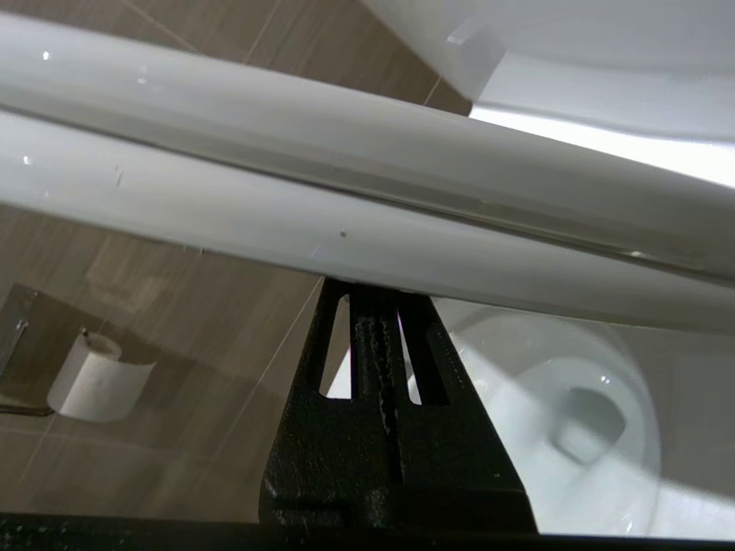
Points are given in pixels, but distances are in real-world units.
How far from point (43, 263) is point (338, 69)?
52.4cm

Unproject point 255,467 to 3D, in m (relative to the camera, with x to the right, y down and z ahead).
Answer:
(-0.228, 0.386, 0.974)

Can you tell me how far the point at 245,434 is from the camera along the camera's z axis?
931 millimetres

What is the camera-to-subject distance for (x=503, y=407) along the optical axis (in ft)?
1.87

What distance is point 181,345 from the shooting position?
31.48 inches

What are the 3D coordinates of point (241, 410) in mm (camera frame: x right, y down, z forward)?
(-238, 252, 907)

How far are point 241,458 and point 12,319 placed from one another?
489 mm

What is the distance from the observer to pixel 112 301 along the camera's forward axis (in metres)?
0.72

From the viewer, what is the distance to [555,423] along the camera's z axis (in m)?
0.56

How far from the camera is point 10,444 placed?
70.3 centimetres

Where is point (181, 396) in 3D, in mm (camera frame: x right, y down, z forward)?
(-325, 209, 830)

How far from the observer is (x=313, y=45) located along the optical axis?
29.35 inches

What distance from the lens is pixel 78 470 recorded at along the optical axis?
77.6cm

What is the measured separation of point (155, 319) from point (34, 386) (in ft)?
0.65

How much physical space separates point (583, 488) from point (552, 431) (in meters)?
0.06

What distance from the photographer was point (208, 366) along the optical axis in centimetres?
84.1

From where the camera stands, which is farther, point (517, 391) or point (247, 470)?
point (247, 470)

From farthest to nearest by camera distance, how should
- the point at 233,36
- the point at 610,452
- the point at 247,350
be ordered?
the point at 247,350
the point at 233,36
the point at 610,452

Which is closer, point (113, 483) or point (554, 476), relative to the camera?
point (554, 476)

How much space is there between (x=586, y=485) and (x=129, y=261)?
25.58 inches

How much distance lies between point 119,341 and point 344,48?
57.7 cm

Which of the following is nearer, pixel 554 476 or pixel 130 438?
pixel 554 476

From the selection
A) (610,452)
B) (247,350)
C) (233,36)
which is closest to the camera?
(610,452)
